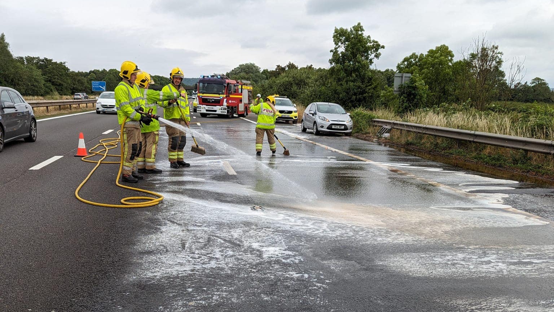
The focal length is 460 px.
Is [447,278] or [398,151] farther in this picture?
[398,151]

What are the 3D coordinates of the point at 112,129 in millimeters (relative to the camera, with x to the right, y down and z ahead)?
(-6753, -1075, 18922)

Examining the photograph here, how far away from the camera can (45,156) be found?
10641 millimetres

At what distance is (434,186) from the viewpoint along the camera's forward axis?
8406 millimetres

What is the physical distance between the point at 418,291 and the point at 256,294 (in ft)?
4.19

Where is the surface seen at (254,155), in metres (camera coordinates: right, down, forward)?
(-0.60, -0.01, 12.47)

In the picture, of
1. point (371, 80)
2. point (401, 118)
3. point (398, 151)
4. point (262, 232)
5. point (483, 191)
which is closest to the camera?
point (262, 232)

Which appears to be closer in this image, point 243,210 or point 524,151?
point 243,210

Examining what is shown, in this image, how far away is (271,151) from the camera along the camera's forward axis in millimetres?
13117

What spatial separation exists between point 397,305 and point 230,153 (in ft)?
31.8

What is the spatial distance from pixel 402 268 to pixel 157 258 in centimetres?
222

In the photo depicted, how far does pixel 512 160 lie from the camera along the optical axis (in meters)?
11.4

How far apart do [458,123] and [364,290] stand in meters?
13.5

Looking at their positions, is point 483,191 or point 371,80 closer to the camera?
point 483,191

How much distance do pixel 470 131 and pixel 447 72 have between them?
6343cm

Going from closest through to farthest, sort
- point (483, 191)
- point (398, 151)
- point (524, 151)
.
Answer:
point (483, 191), point (524, 151), point (398, 151)

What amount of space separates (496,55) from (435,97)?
1645 inches

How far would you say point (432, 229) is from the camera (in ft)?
17.7

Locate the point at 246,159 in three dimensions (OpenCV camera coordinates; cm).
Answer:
(-76, 9, 1157)

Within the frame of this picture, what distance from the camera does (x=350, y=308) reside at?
3273 millimetres

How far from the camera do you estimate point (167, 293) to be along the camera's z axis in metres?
3.46

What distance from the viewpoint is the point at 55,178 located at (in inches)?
317

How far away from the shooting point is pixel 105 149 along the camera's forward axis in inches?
491
